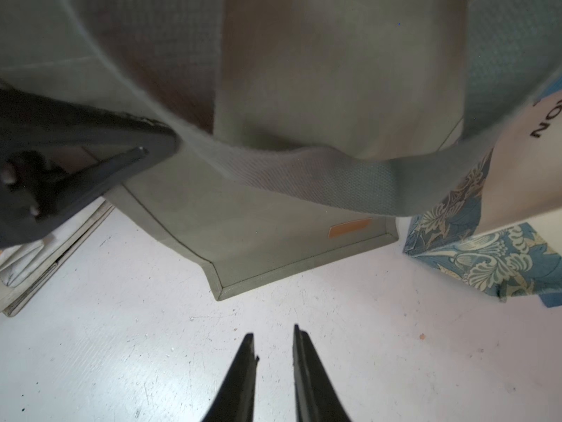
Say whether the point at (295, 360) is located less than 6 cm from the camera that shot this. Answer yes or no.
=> no
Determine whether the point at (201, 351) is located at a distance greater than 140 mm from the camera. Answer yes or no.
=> yes
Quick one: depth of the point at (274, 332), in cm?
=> 28.2 cm
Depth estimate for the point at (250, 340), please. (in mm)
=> 93 mm
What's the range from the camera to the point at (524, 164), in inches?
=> 8.0 in
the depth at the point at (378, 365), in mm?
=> 269 mm
